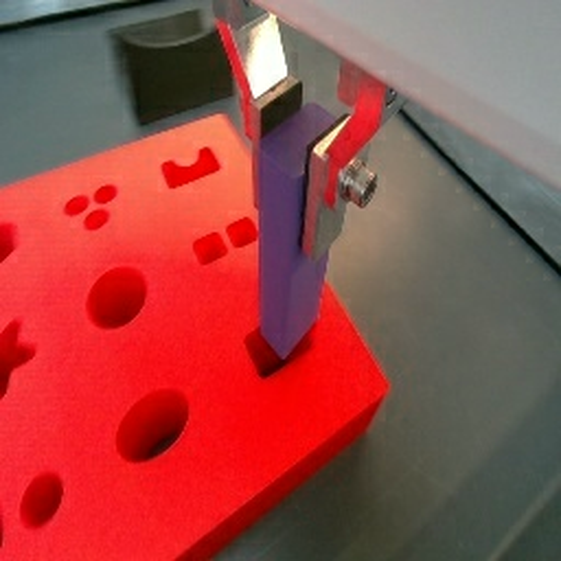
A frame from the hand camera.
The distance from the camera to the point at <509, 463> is 0.227 m.
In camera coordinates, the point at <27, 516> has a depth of 0.157 m.
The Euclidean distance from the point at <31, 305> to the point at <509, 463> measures 0.315 m.
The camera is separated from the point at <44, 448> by 0.168 m.
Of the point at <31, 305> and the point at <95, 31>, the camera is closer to the point at <31, 305>.
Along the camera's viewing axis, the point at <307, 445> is 0.177 m out.
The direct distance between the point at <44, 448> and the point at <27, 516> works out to 0.022 m.
